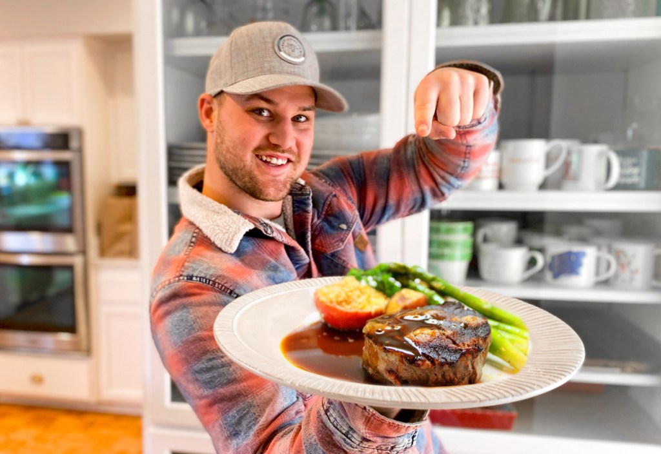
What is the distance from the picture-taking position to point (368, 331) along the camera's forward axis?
0.48m

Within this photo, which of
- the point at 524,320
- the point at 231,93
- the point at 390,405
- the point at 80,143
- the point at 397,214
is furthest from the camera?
the point at 80,143

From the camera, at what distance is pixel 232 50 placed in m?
0.65

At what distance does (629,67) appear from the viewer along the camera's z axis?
4.11 feet

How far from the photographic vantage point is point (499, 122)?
131cm

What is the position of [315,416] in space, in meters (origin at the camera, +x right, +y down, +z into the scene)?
(-0.01, 0.19, 0.47)

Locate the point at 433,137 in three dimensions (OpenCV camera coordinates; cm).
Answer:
(12, -10, 54)

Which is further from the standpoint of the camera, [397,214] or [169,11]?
[169,11]

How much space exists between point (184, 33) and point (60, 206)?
4.97 feet

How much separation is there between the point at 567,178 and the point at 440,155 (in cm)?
66

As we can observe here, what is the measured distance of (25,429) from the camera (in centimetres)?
243

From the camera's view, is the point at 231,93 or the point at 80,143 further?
the point at 80,143

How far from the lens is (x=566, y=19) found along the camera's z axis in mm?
1206

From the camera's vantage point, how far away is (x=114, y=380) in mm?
2477

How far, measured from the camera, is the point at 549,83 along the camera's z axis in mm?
1288

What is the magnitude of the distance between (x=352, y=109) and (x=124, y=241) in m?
1.76

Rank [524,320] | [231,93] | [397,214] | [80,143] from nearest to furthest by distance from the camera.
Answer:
[524,320]
[231,93]
[397,214]
[80,143]

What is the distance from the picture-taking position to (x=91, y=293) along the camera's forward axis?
2.41 m

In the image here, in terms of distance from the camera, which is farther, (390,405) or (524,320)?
(524,320)

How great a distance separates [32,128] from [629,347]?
8.59 ft

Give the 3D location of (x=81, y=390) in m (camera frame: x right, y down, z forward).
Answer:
(-1.31, 0.86, 2.49)

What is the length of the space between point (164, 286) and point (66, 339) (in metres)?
2.19

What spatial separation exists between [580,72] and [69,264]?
2329mm
